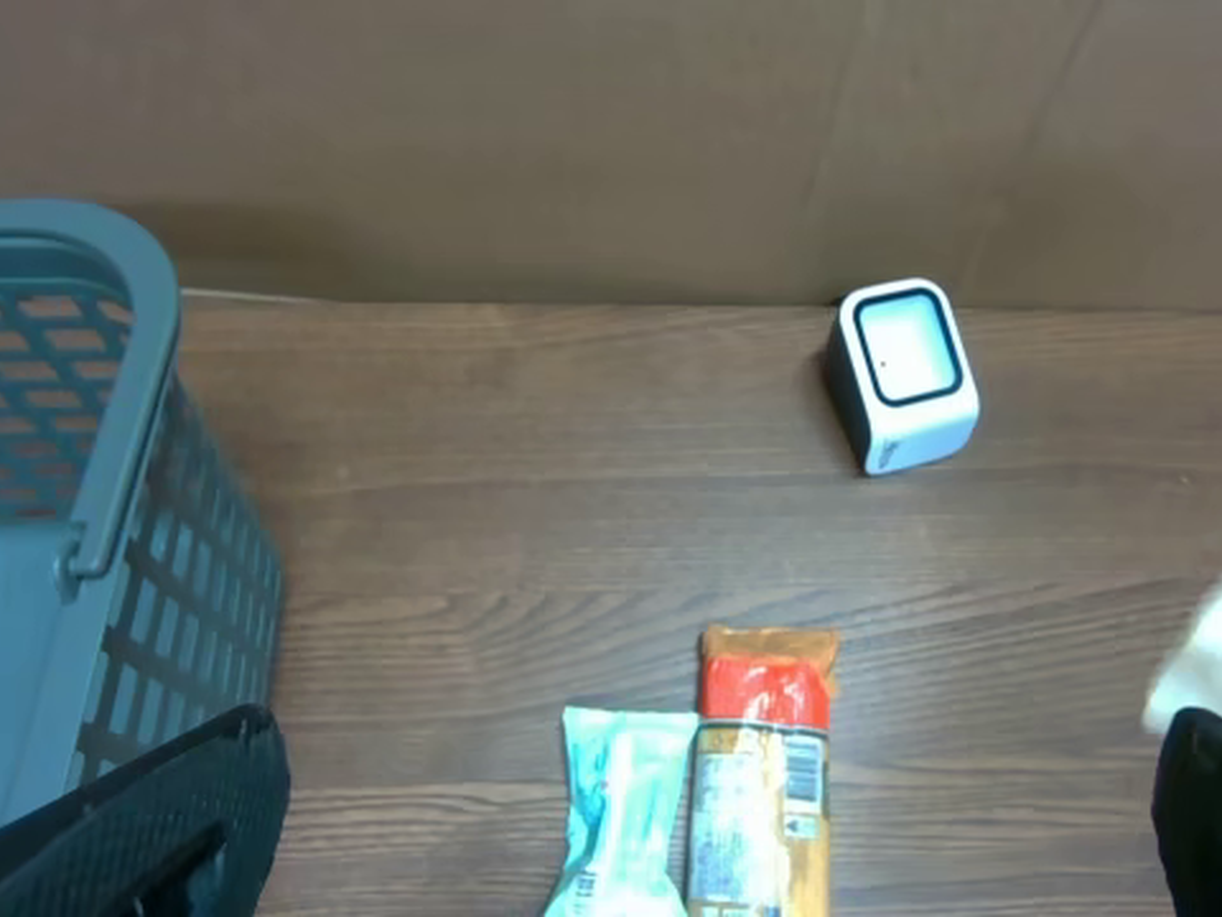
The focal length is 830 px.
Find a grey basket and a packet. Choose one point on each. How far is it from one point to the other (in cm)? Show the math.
Grey basket: pixel (87, 582), depth ≈ 29.8 cm
Packet: pixel (762, 811), depth ≈ 49.9 cm
Gap across the image ≈ 30.7 cm
Depth gap = 49.9 − 29.8 = 20.1 cm
Distance = √(gap across the image² + depth gap²) = √(30.7² + 20.1²) = 36.7 cm
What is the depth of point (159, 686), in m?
0.358
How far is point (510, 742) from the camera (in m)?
0.529
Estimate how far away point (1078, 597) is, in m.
0.613
